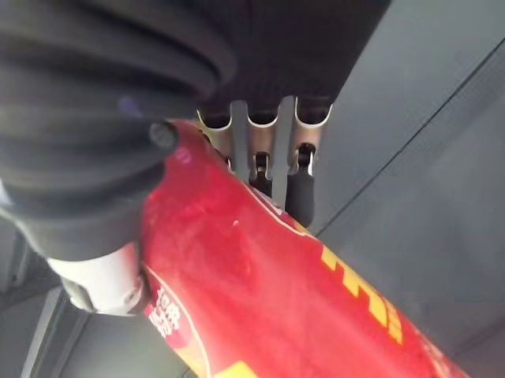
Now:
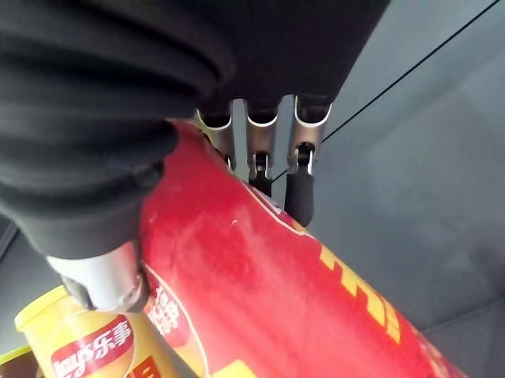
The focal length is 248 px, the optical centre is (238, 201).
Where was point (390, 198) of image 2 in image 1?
[465, 199]
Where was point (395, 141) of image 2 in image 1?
[456, 147]
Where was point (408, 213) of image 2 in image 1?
[486, 210]
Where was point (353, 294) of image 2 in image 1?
on the gripper
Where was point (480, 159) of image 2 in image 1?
out of view
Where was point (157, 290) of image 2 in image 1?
moved
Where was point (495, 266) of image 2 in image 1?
out of view
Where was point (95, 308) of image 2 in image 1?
on the gripper
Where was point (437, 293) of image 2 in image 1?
out of view
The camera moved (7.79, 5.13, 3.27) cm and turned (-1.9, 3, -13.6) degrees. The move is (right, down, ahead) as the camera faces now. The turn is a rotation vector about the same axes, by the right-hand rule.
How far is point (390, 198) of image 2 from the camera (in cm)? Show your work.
Same point in image 1: (465, 199)
Lens distortion: small
With the camera's turn undone = (465, 199) rotated by (1.9, -3, 13.6) degrees = (437, 241)
Shift in x = 437 - 390 = 47 px
Pixels from centre = 437 - 238 = 199 px
Depth = (focal length · move right - pixels from centre · move ahead) / shift = (248 · 7.79 - 199 · 3.27) / 47 = (1931.92 - 650.73) / 47 = 1281.19 / 47 = 27.3 cm
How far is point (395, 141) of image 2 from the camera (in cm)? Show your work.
Same point in image 1: (456, 147)
Lens distortion: small
With the camera's turn undone = (456, 147) rotated by (1.9, -3, 13.6) degrees = (442, 190)
Shift in y = 190 - 141 = 49 px
Pixels from centre = 190 - 201 = -11 px
Depth = (focal length · move down - pixels from centre · move ahead) / shift = (248 · 5.13 - (-11) · 3.27) / 49 = (1272.24 - (-35.97)) / 49 = 1308.21 / 49 = 26.7 cm
